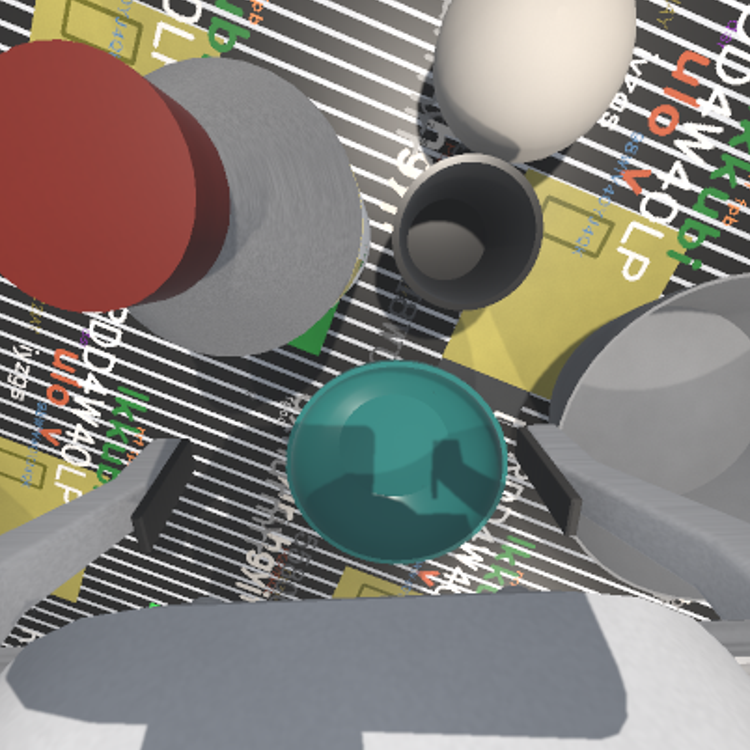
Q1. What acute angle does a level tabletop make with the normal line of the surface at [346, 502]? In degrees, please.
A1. 55°.

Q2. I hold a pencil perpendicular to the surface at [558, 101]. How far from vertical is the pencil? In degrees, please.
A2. 38°.

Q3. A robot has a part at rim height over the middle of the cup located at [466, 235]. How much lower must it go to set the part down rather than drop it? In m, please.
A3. 0.053 m.

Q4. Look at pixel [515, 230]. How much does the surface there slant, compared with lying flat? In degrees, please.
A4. 85°.

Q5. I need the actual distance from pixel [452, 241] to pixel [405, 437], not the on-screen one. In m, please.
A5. 0.099 m.

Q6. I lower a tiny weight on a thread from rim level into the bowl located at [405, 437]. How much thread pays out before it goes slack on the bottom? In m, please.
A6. 0.026 m.

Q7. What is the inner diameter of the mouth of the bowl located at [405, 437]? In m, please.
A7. 0.099 m.

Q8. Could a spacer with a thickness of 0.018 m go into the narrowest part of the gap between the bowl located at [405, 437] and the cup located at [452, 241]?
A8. Yes.

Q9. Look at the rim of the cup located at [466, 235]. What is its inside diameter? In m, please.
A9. 0.048 m.

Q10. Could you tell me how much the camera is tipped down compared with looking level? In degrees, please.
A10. 76°.

